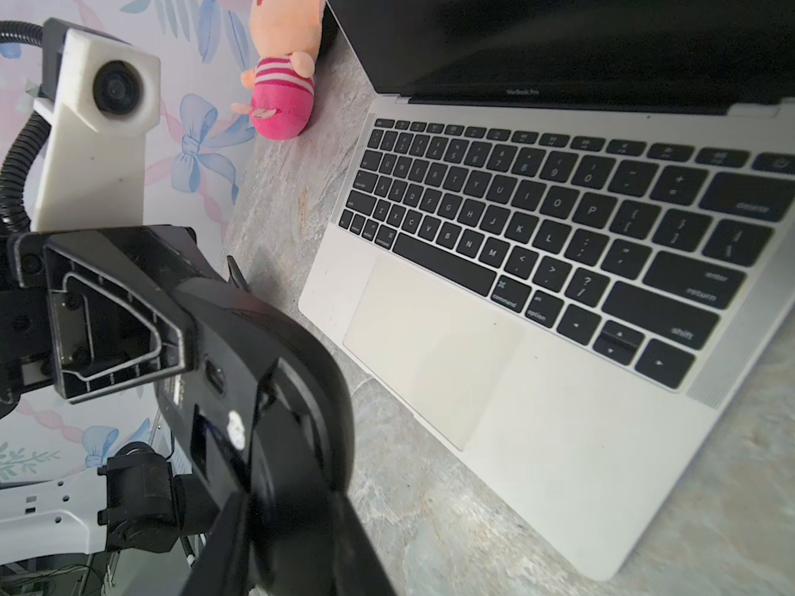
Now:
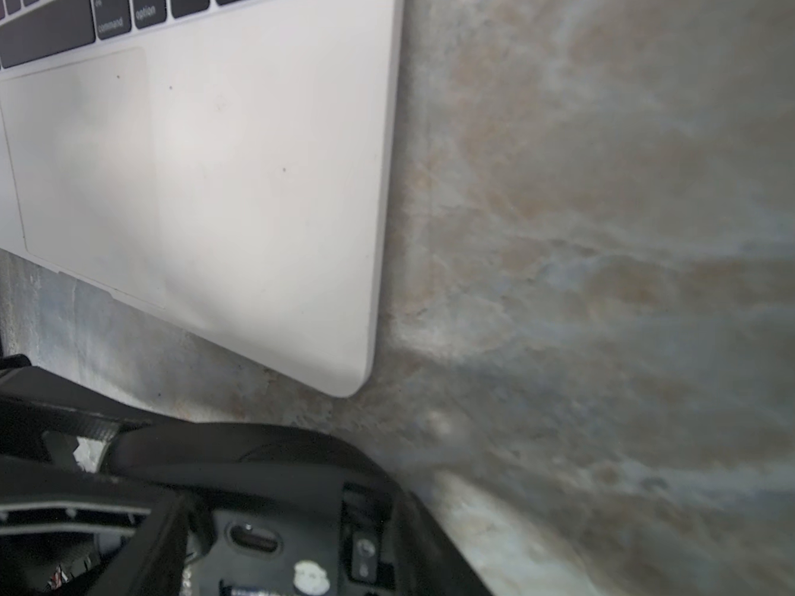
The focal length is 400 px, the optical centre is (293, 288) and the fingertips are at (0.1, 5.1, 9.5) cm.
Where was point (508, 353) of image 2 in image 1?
out of view
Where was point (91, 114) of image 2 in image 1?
[458, 324]
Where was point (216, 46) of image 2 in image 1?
[580, 364]
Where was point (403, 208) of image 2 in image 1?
[671, 507]
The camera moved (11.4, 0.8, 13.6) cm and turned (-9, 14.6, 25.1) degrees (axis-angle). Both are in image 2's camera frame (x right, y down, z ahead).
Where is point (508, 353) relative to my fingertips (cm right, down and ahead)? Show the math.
Same point in image 1: out of view, so can't triangulate
Depth by eye ~ 9.1 cm
Right of the camera = (x - centre x) * depth / focal length = (508 - 293) * 9.1 / 400 = 4.9 cm
Down from the camera = (y - centre y) * depth / focal length = (353 - 288) * 9.1 / 400 = 1.5 cm
From the fingertips = (right, down, depth) - fingertips = (4.9, 1.5, 9.1) - (0.1, 5.1, 9.5) = (4.8, -3.6, -0.4) cm
Between the fingers? no
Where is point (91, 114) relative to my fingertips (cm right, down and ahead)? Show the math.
Same point in image 1: (458, 324)
Lens distortion: small
Corrected for the turn = (458, 324) rotated by (9, -14.6, -25.1) degrees = (338, 214)
Parallax in x = 338 - 91 = 247 px
Pixels from centre = 338 - 293 = 45 px
Depth = (focal length * move right - pixels from centre * move ahead) / parallax = (400 * 11.4 - 45 * 13.6) / 247 = (4560 - 612) / 247 = 3948 / 247 = 16.0 cm
Right of the camera ~ -8.0 cm
Down from the camera ~ -6.5 cm
From the fingertips = (right, down, depth) - fingertips = (-8.0, -6.5, 16.0) - (0.1, 5.1, 9.5) = (-8.1, -11.6, 6.5) cm
Between the fingers? no
